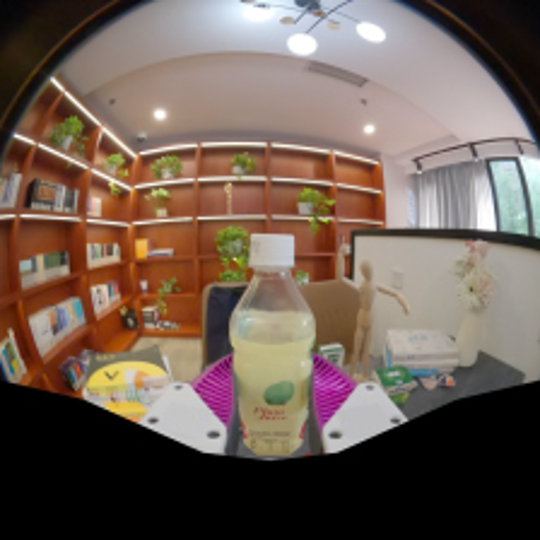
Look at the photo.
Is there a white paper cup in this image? nope
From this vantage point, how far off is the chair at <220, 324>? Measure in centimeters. 96cm
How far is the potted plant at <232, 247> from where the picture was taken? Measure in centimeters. 217cm
